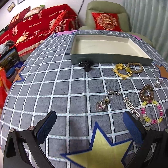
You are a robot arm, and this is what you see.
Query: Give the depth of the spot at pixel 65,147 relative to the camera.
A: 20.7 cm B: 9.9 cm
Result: B
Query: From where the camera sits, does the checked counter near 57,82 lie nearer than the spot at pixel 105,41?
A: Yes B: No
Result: A
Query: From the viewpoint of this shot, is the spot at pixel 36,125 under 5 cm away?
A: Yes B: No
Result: B
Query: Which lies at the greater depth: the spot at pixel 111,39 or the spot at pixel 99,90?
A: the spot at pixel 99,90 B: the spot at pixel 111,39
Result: B
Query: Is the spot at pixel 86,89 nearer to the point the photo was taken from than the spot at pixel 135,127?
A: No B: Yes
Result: A
